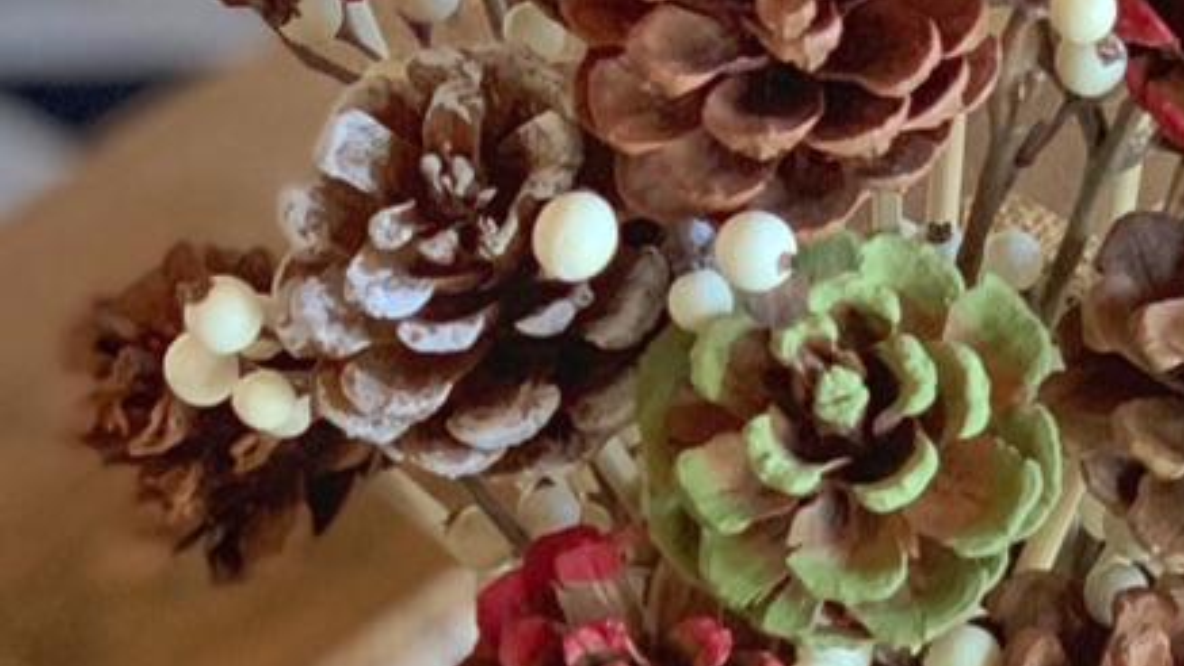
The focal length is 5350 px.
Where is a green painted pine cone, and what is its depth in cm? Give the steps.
Location: (852, 445)
Edges: (657, 540), (1052, 347)
Size in the image = √((1052 − 657)² + (540 − 347)²) = 440 px
Actual size ≈ 5.9 cm
Depth = focal length × actual size / size in the image = 5350 × 5.9 / 440 = 71.7 cm
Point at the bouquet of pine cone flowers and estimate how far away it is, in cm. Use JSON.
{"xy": [946, 142], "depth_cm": 74.8}
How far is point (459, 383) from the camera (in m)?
0.724
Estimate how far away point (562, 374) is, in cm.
73.5
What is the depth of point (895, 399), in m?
0.712
